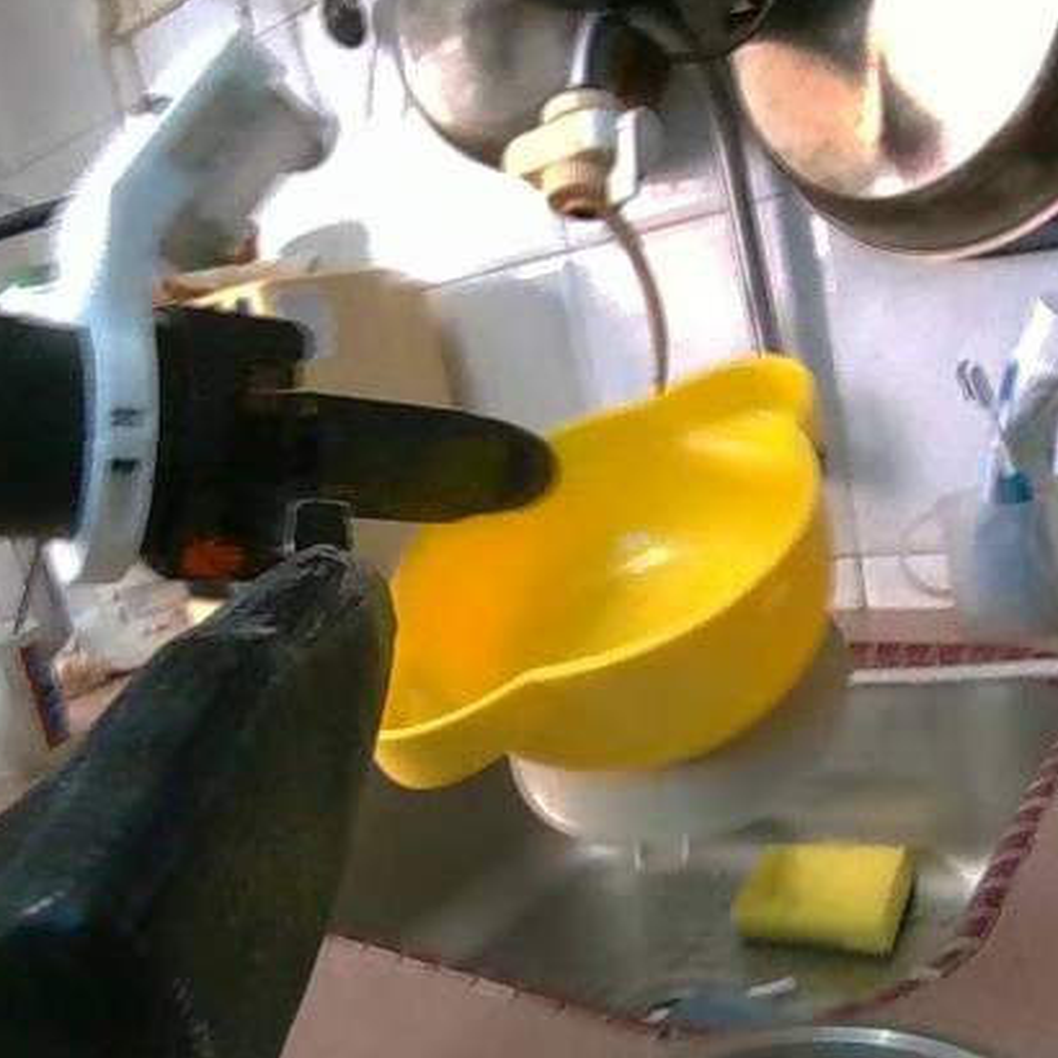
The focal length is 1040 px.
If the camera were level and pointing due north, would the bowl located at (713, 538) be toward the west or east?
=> East.
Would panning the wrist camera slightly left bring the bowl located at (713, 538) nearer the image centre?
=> No.
